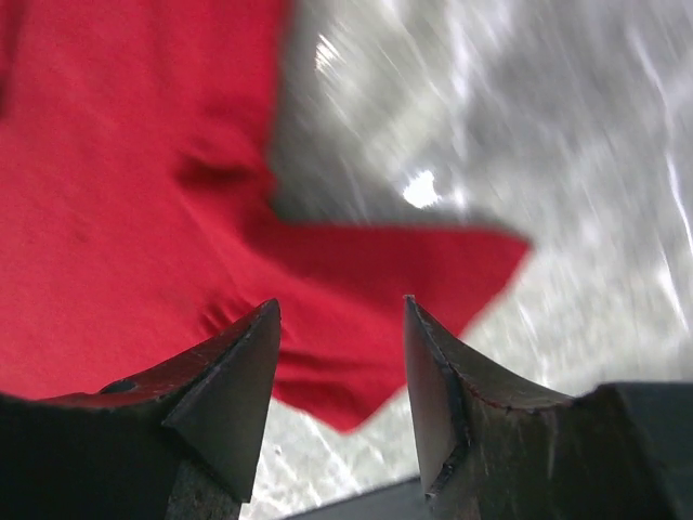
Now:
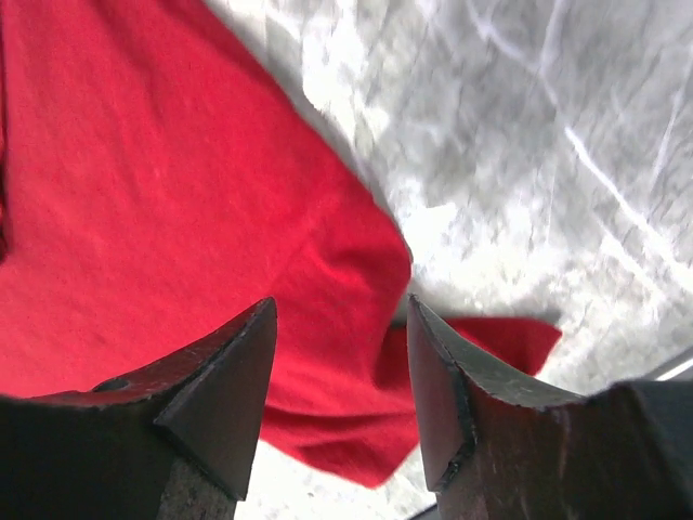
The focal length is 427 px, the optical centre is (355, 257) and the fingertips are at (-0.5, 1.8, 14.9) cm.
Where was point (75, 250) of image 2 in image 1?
[75, 130]
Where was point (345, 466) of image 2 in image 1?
[322, 406]
